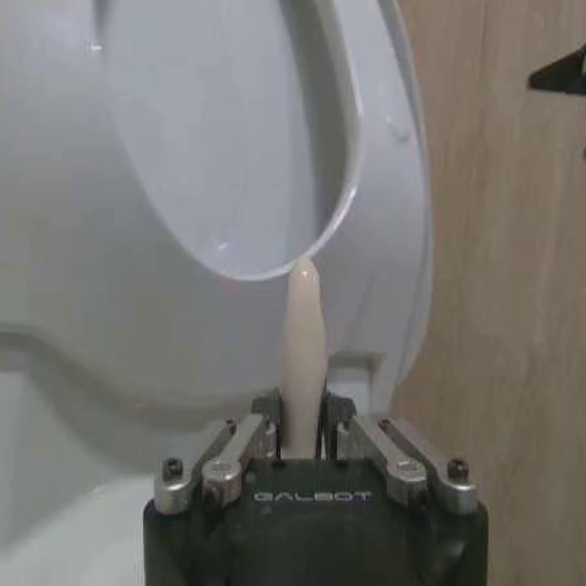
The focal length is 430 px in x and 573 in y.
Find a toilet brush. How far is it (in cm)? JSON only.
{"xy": [302, 349], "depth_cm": 18.2}
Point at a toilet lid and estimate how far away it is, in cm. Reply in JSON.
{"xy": [216, 101], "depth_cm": 33.3}
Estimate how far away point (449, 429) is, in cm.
62.5
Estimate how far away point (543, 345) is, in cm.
53.8
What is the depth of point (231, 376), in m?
0.279
